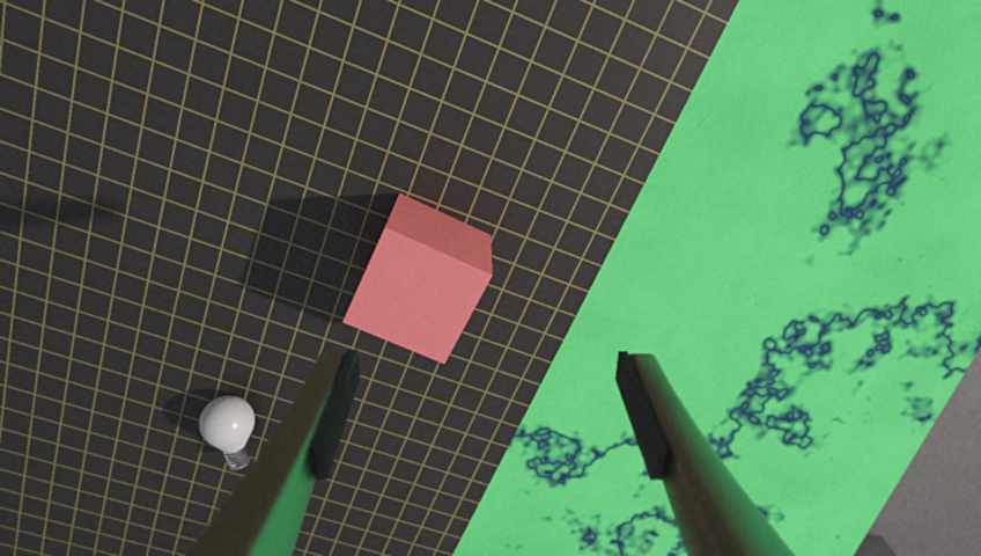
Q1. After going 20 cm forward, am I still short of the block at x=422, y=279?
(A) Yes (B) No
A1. B

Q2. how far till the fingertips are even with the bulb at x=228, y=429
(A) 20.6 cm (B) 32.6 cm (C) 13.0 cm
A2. C

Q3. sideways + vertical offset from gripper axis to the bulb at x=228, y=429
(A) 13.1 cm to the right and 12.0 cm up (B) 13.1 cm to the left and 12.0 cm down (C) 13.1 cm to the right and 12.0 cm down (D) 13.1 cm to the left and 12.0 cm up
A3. B

